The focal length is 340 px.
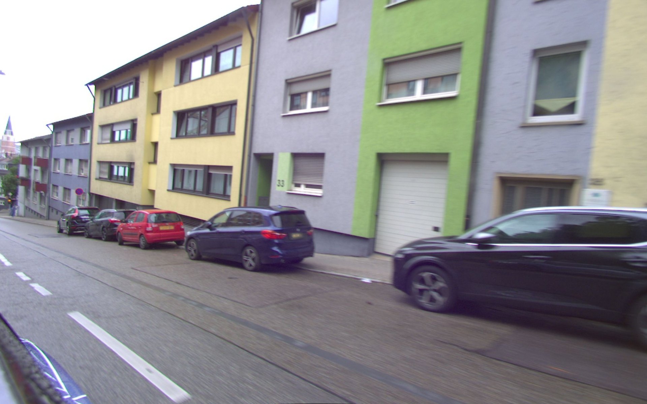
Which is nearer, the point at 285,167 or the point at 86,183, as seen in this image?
the point at 285,167

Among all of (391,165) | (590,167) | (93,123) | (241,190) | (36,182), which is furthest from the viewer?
(36,182)

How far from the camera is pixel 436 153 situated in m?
8.74

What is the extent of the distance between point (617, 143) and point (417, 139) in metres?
3.93

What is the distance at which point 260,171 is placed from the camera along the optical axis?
13.7m

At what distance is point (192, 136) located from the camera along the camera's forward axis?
16567 mm

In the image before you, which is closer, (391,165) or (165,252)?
(391,165)

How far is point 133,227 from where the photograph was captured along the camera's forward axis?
524 inches

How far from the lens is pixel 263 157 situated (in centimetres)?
1373

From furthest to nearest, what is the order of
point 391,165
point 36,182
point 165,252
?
point 36,182
point 165,252
point 391,165

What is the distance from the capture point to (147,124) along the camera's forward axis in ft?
67.8

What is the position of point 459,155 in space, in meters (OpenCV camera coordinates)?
(3.39, -1.08, 8.11)

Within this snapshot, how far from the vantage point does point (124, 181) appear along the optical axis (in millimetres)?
22673

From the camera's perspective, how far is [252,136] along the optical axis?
13415 mm

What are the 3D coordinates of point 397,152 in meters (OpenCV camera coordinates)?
(2.23, -1.35, 9.53)

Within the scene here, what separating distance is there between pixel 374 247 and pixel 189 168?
40.1 feet

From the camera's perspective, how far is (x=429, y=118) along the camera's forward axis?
8.56 metres

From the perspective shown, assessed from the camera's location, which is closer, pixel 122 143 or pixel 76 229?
pixel 76 229

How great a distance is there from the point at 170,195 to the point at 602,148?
17706 millimetres

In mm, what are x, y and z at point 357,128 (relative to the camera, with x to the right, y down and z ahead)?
(1168, -2118, 10053)

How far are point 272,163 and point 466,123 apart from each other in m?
8.22

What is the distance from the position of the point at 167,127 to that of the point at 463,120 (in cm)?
1591

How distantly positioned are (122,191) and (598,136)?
81.8ft
